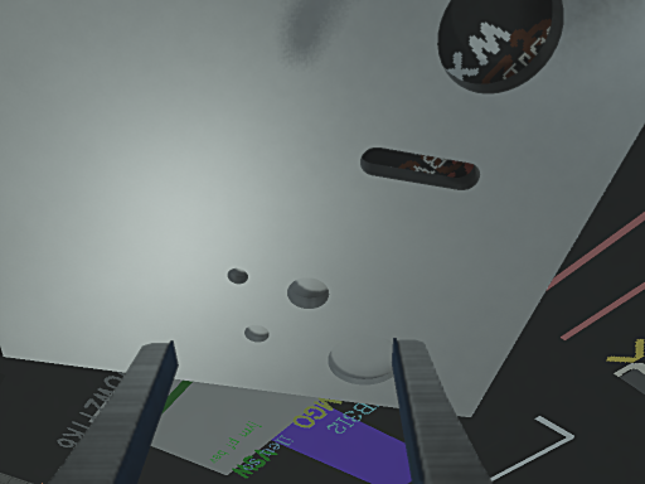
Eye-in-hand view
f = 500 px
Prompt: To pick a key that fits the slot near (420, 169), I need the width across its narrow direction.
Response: 0.4 inches

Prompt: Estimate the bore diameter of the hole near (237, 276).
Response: 0.3 inches

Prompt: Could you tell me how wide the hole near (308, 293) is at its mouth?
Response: 0.6 inches

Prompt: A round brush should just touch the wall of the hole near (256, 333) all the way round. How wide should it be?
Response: 0.4 inches

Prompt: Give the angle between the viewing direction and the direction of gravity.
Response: 36 deg

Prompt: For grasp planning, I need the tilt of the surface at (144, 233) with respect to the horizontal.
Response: 0 deg

